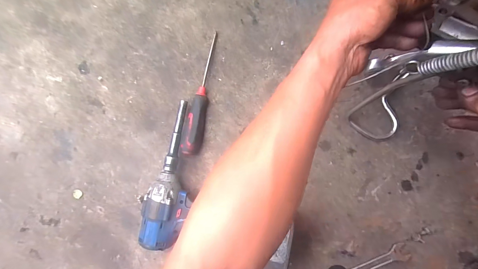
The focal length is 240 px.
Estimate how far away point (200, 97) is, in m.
0.419
